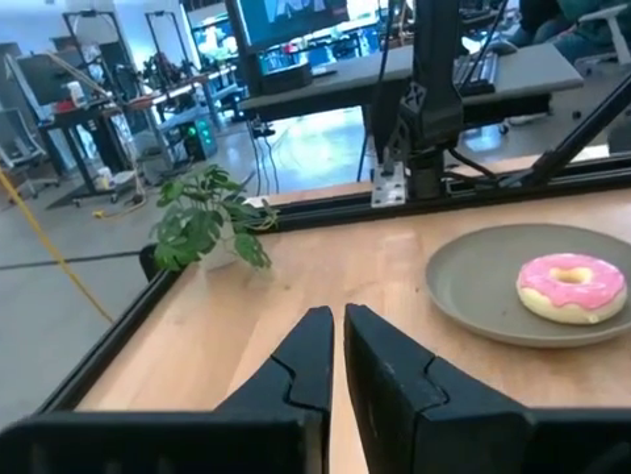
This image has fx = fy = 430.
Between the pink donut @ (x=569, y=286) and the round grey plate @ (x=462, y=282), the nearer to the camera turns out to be the pink donut.
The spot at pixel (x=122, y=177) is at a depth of 4.29 meters.
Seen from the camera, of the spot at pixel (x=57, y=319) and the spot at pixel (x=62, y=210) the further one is the spot at pixel (x=62, y=210).
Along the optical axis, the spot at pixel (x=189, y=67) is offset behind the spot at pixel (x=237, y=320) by 4.01 meters.
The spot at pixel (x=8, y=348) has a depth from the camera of 2.10 meters.
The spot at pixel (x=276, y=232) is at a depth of 0.68 meters.
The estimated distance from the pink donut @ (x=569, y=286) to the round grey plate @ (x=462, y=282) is 0.10 meters.
